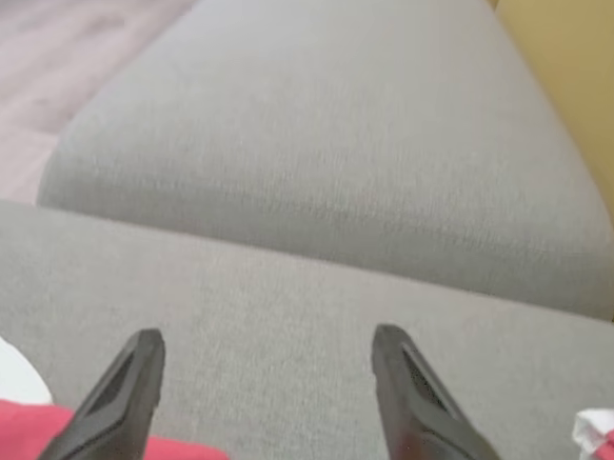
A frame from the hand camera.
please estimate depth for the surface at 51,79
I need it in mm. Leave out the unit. 1390
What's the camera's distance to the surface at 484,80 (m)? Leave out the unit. 0.704
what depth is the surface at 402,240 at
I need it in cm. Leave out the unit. 45.5
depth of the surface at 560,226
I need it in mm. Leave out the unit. 480
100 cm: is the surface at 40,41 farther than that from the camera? Yes
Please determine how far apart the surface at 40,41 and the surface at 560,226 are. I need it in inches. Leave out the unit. 64.3
